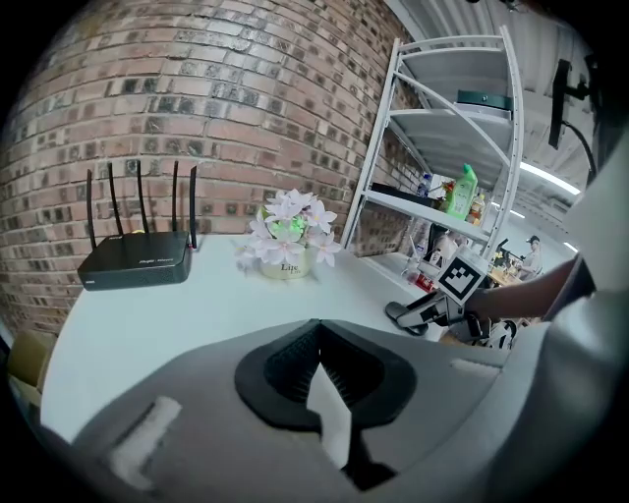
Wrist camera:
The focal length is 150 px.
How far does the point at (211, 209) lie from the point of view of this shot? (in millimetres)
Roughly 417 millimeters from the viewpoint.
What distance is the point at (329, 241) from the camera at? (in millimetres)
292 millimeters or so.
Which is further into the scene, the point at (193, 203) or the point at (229, 318)?
It would be the point at (193, 203).
Does the camera see the point at (379, 334) from a shorter distance than the point at (192, 308)? (Y/N)
Y.
